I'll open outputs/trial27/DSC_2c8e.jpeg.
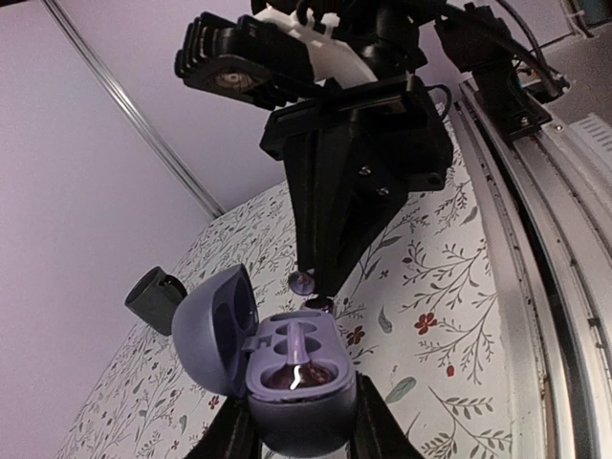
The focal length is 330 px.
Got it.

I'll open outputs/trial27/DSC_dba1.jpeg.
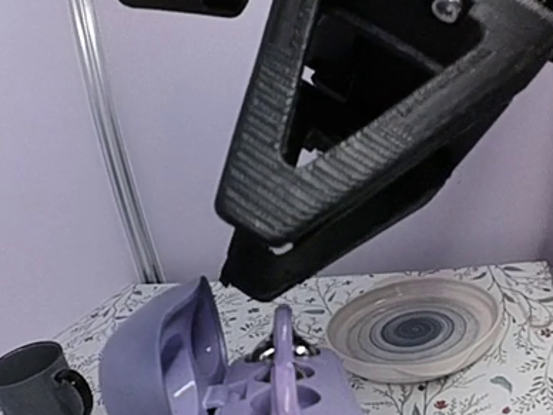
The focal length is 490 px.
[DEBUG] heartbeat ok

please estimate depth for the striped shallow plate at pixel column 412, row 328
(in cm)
approximately 49 cm
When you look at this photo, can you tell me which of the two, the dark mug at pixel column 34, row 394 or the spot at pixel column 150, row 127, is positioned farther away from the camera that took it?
the spot at pixel column 150, row 127
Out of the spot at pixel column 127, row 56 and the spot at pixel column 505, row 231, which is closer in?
the spot at pixel column 505, row 231
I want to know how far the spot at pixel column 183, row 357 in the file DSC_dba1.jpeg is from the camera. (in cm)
approximately 8 cm
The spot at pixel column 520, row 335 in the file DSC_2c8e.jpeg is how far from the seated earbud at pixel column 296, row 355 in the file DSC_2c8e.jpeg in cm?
approximately 17 cm
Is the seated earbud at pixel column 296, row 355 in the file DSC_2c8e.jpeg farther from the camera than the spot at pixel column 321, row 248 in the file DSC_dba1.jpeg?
no
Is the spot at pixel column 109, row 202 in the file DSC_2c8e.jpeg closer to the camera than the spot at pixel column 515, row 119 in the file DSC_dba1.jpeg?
no
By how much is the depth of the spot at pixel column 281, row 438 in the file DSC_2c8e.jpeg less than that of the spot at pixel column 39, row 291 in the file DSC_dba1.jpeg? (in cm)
63 cm
